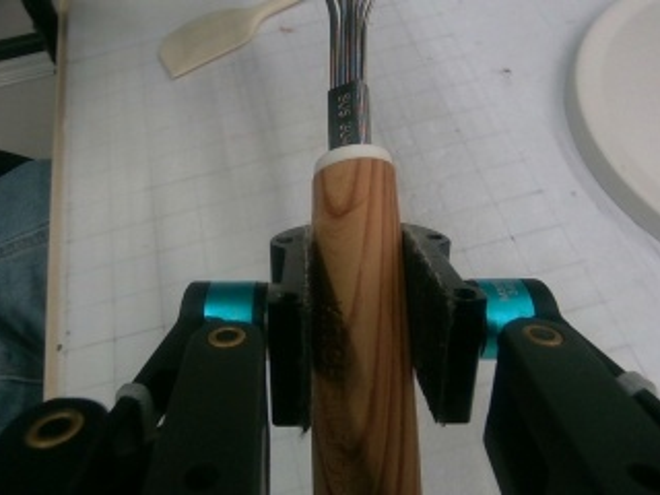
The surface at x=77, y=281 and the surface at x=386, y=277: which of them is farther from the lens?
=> surface at x=77, y=281
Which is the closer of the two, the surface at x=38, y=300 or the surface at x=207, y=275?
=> surface at x=207, y=275
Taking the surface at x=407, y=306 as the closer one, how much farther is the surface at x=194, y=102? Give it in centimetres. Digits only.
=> 17.5
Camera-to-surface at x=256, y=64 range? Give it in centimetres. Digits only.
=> 27.3
